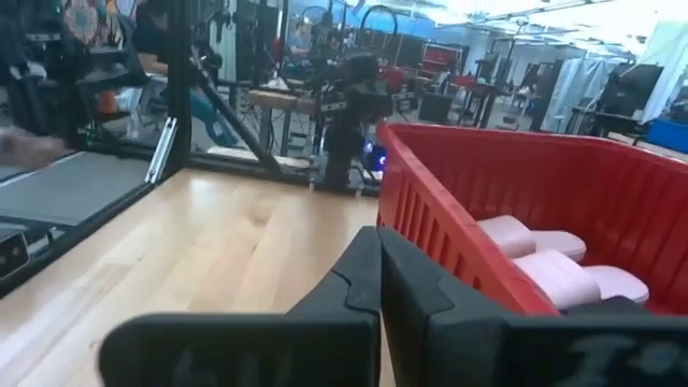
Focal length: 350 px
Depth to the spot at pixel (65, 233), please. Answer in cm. Roughly 47.9 cm from the viewpoint.
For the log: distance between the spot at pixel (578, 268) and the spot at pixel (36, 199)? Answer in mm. Roughly 811 mm.
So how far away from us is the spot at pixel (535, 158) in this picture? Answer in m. The camera is 0.628 m from the spot at pixel (535, 158).
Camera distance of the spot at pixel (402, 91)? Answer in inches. Depth: 25.1 in.
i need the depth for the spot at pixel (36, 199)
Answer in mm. About 548 mm from the camera.
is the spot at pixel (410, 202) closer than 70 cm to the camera yes
